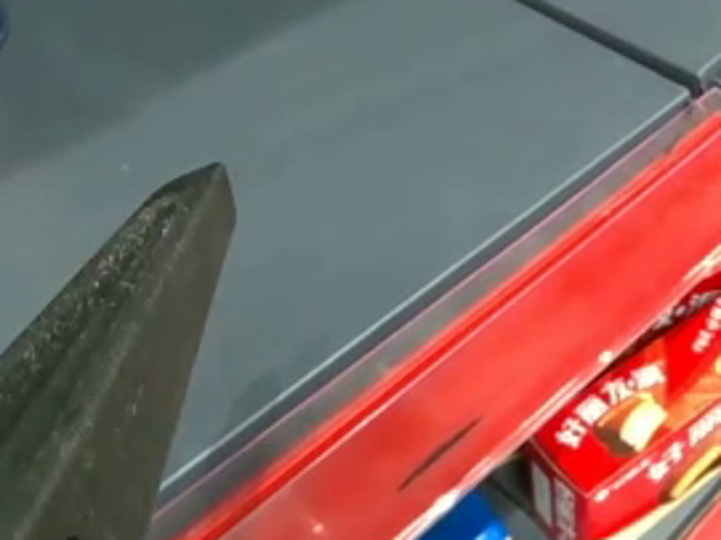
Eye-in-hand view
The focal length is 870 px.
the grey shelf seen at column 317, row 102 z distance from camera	24 centimetres
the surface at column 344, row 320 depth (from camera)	19 centimetres
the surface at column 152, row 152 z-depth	24 centimetres
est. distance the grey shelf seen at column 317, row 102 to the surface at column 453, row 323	8 centimetres
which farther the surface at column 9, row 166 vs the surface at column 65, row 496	The surface at column 9, row 166
